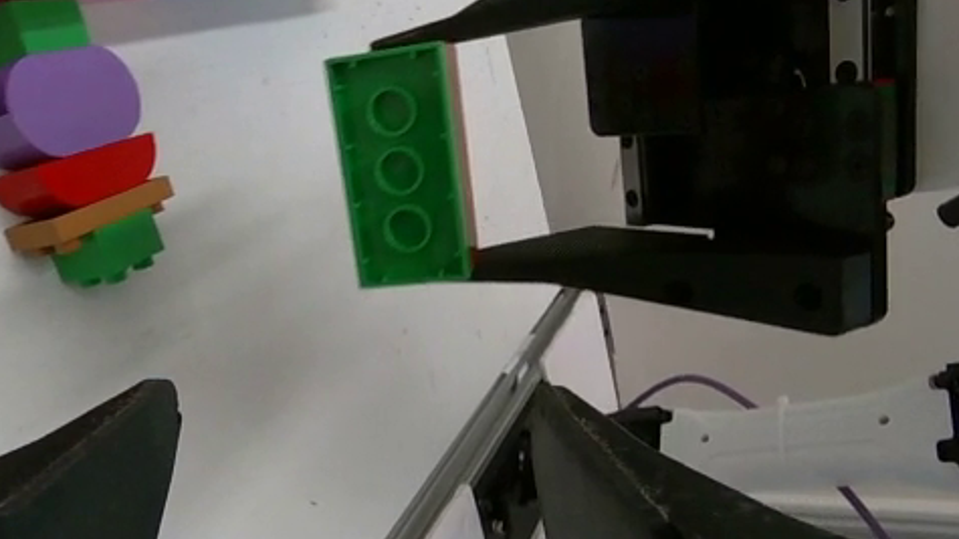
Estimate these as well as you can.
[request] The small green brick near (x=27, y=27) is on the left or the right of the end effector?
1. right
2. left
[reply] 2.
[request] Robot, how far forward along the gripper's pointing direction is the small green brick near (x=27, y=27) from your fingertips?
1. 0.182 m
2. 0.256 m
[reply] 1.
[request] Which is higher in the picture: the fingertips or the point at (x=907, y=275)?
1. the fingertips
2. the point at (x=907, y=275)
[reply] 2.
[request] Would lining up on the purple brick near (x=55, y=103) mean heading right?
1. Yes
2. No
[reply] 2.
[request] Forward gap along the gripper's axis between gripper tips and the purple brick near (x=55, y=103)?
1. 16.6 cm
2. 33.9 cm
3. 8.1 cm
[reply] 1.
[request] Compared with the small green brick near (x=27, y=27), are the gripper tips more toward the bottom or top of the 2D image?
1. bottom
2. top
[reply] 1.
